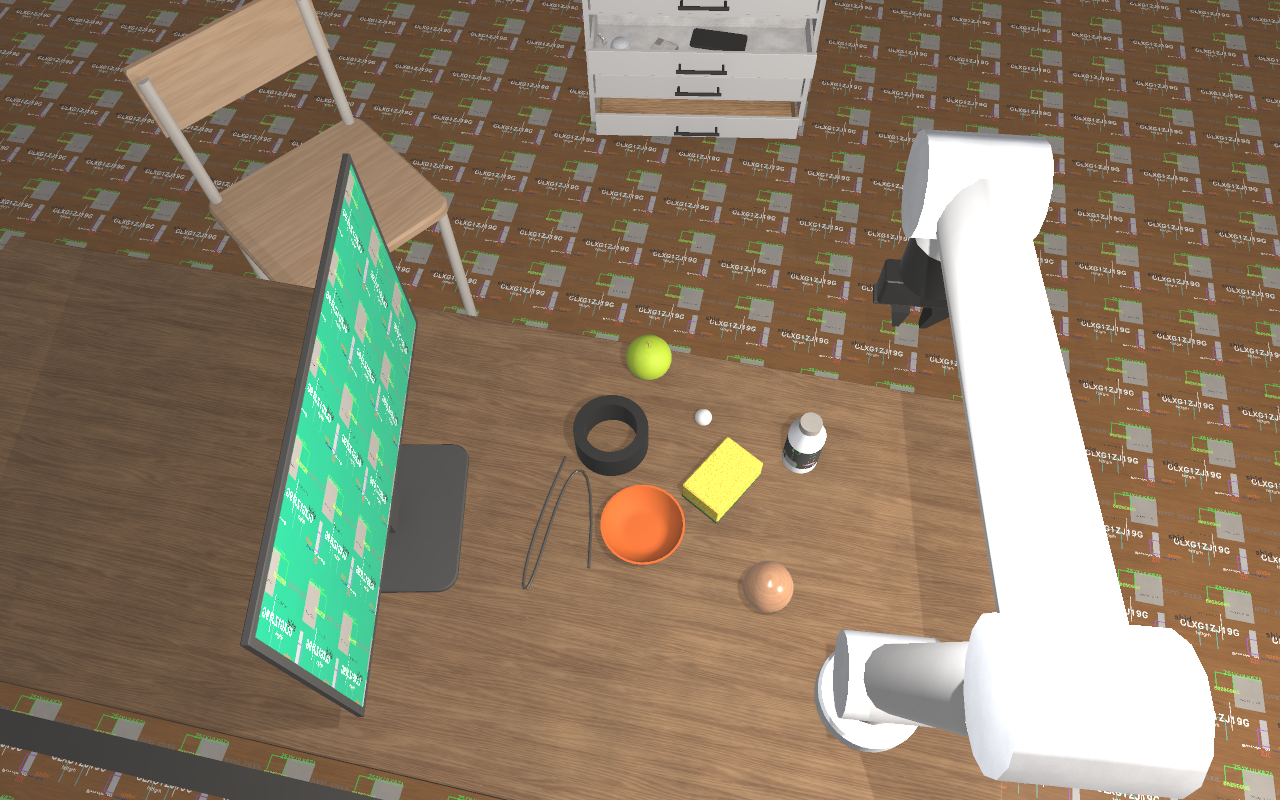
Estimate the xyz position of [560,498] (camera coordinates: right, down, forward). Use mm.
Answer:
(-113, 140, 1266)

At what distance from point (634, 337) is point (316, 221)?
0.876 m

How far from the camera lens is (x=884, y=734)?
42.46 inches

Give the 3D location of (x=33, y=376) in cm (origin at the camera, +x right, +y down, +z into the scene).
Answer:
(-93.8, -3.6, 137.7)

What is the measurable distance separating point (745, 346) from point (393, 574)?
1.458 m

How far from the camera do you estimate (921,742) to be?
3.631ft

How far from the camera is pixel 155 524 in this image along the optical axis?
1.256 metres

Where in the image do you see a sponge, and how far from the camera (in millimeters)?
(721, 479), 1238 millimeters

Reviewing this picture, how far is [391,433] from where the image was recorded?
118.3 cm

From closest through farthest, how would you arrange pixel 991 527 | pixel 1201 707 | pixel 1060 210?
pixel 1201 707 → pixel 991 527 → pixel 1060 210

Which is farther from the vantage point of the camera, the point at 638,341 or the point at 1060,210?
the point at 1060,210

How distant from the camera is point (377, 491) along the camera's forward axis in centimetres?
111.9

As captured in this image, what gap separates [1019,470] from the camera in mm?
613

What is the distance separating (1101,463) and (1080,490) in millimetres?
1907

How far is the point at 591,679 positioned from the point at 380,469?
38.2 centimetres

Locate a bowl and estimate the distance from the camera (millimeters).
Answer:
[642, 524], 1245 millimeters

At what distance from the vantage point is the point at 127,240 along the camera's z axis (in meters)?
2.669

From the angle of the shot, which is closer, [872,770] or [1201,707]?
[1201,707]

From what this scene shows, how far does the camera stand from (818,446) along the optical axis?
3.997 ft
